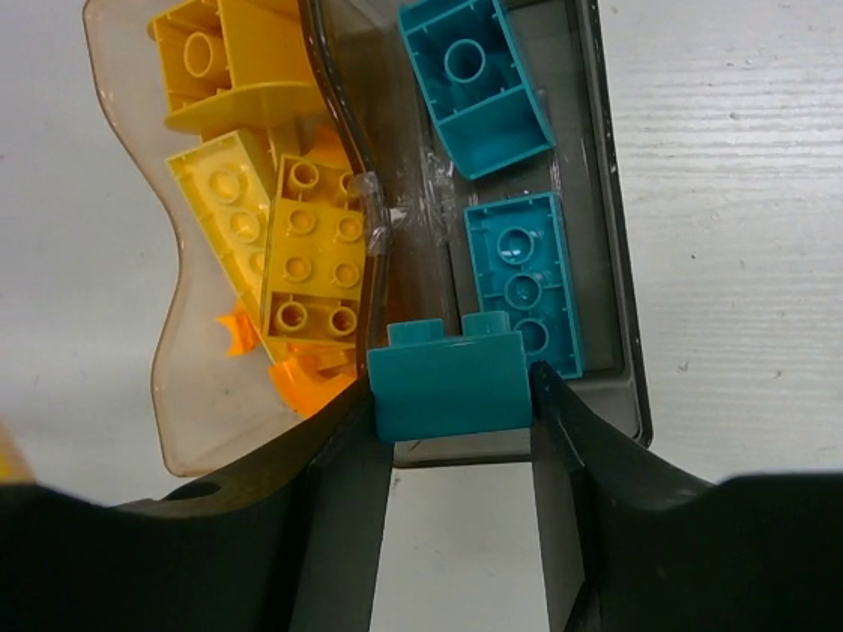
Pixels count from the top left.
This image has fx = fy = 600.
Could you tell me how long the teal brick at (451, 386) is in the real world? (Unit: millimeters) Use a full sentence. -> At its longest, the teal brick at (451, 386) measures roughly 33 mm.
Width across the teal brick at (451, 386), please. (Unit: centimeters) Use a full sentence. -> The real-world width of the teal brick at (451, 386) is close to 2.1 cm.
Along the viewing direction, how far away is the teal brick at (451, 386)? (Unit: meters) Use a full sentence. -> The distance between the lens and the teal brick at (451, 386) is 0.122 m.
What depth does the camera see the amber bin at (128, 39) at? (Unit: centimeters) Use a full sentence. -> The distance between the lens and the amber bin at (128, 39) is 26.0 cm.
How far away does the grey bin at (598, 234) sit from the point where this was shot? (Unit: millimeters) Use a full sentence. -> The camera sees the grey bin at (598, 234) at a depth of 221 mm.
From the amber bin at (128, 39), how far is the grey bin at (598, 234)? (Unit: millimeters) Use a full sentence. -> In the real scene, the amber bin at (128, 39) and the grey bin at (598, 234) are separated by 223 mm, point to point.
